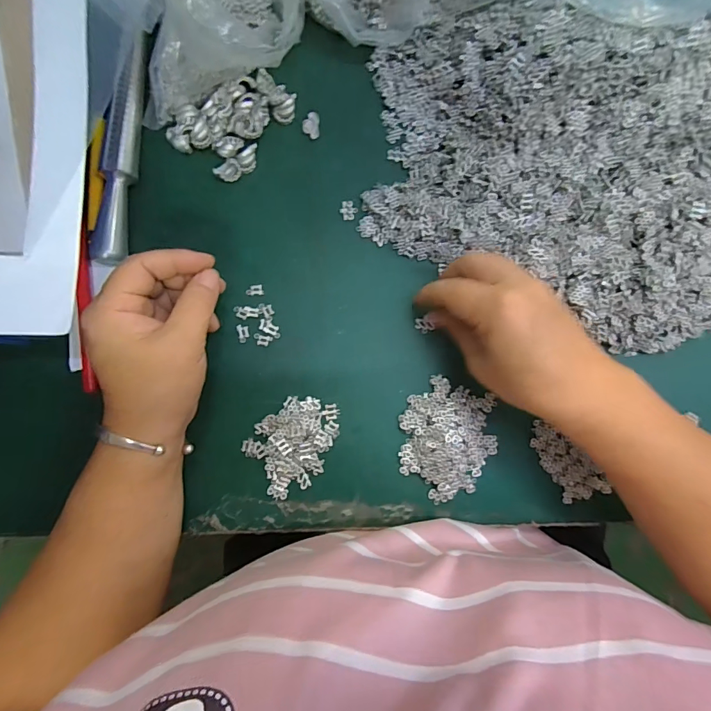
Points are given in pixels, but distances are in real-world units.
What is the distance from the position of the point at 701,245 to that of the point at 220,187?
0.349m

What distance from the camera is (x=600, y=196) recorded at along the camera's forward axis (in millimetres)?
304

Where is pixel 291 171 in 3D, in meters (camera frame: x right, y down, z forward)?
(-0.047, -0.135, 0.307)

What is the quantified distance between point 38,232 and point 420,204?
9.04 inches

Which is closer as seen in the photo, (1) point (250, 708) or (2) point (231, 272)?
(1) point (250, 708)

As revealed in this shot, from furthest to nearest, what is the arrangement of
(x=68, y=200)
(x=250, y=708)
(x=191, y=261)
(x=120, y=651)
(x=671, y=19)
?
(x=671, y=19)
(x=191, y=261)
(x=68, y=200)
(x=120, y=651)
(x=250, y=708)

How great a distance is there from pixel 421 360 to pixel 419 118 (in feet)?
0.606

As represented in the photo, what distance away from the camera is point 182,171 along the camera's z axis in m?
0.299

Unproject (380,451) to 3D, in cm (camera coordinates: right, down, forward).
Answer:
(1.8, 6.9, 30.1)

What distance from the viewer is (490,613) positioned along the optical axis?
0.193 meters

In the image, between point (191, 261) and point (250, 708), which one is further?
point (191, 261)

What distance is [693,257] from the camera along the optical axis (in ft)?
0.980

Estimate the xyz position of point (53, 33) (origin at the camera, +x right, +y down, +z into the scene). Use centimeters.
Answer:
(-15.1, -16.1, 20.8)

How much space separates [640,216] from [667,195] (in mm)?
22

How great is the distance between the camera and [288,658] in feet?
0.530

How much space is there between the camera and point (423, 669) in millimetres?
175

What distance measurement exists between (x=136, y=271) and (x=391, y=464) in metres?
0.206

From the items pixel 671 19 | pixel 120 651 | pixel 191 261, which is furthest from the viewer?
pixel 671 19

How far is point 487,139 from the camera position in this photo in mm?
298

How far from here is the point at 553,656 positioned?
0.573 ft

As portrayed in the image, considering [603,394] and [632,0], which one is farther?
[632,0]

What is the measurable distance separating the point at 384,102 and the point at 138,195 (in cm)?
19.4

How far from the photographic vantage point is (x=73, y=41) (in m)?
0.210
